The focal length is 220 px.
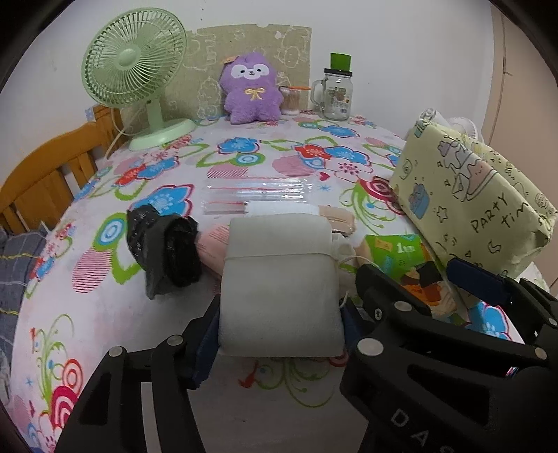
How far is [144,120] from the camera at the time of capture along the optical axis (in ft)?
1.444

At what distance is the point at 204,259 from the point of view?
5.92 inches

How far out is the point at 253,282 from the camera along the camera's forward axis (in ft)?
0.358

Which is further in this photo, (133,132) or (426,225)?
(133,132)

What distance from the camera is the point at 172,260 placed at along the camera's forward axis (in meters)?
0.107

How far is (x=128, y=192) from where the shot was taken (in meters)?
0.235

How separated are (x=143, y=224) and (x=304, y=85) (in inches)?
23.77

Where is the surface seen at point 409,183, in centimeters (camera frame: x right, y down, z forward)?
(12.7, -6.0, 17.9)

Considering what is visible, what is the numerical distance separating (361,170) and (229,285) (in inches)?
9.46

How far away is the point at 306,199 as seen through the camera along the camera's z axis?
0.693ft

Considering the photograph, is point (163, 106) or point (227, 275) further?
point (163, 106)

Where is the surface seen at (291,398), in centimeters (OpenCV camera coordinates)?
(0.6, 8.3, 9.3)

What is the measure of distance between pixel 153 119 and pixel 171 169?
0.777 ft

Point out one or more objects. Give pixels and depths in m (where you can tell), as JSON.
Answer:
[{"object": "green fan", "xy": [134, 75]}, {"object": "green lid", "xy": [340, 62]}, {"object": "flowered tablecloth", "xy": [244, 411], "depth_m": 0.087}, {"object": "white foam roll", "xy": [279, 279], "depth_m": 0.110}, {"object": "purple plush toy", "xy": [249, 89], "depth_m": 0.385}]

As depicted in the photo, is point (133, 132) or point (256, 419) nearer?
point (256, 419)

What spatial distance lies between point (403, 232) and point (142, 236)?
0.746 ft

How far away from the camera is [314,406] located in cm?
8.9

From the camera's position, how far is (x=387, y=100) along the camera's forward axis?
0.572m
